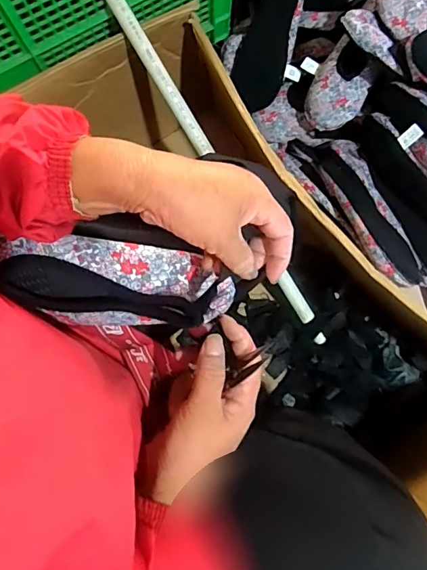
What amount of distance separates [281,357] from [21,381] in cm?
58.9

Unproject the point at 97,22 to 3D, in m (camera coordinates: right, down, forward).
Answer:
(-0.174, -0.393, 0.643)

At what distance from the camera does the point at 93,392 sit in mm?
327

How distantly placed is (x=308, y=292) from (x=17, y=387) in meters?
0.687

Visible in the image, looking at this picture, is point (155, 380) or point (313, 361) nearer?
point (155, 380)

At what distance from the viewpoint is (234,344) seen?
39.6 cm

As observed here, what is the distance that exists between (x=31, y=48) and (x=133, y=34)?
0.151m

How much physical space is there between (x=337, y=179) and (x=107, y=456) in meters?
0.622

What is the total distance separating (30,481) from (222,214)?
18.9 cm

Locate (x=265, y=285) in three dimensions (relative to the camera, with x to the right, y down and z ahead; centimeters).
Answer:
(9.9, -0.3, 88.9)

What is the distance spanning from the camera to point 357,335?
78.3cm

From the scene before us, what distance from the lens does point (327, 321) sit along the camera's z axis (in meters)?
0.800

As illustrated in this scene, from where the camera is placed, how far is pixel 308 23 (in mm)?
775

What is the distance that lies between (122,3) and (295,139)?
1.288 feet

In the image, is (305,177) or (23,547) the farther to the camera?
(305,177)

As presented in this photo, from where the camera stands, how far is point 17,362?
0.925 ft

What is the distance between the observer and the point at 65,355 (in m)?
0.322

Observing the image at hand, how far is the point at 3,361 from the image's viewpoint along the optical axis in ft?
0.898

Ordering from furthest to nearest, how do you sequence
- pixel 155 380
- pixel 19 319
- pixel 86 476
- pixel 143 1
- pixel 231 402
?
1. pixel 143 1
2. pixel 155 380
3. pixel 231 402
4. pixel 19 319
5. pixel 86 476

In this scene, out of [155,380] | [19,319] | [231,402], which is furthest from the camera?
[155,380]

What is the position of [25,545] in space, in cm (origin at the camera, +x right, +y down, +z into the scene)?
(-8.4, 11.5, 22.3)

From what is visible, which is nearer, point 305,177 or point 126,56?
point 126,56

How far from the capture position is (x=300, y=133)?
0.800 metres
